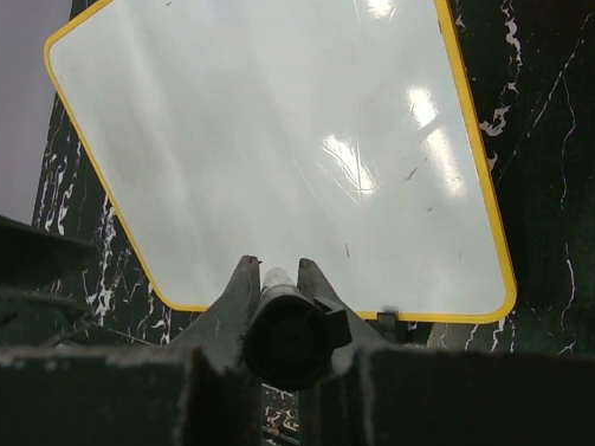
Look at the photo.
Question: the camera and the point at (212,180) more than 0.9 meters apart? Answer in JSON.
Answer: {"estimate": false}

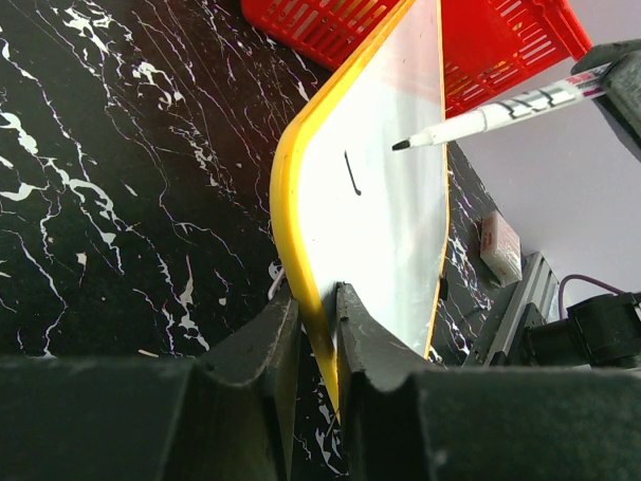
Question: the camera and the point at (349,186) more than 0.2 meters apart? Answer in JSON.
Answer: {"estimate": false}

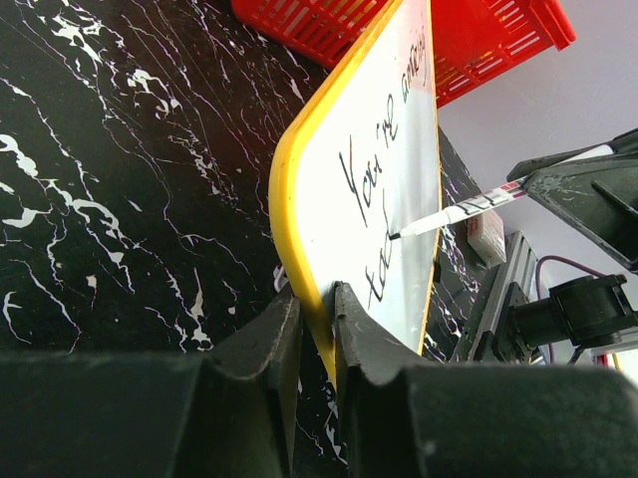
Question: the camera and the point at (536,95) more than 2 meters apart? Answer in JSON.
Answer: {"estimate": false}

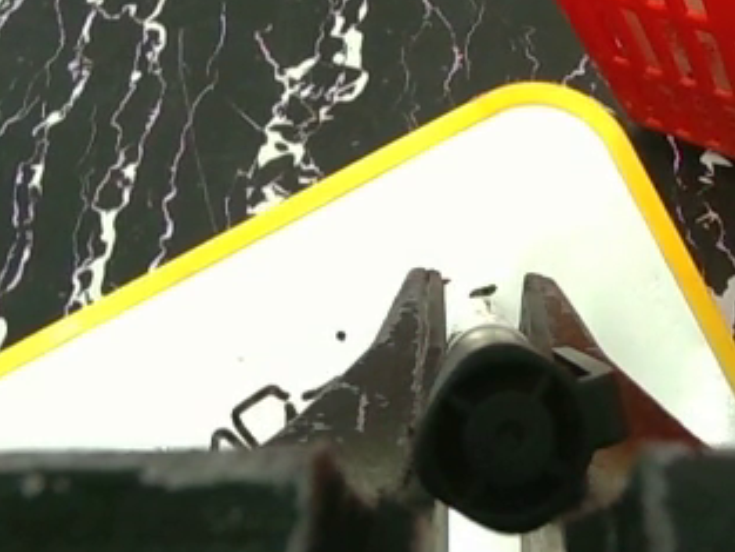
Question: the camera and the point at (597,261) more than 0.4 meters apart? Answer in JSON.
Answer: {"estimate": false}

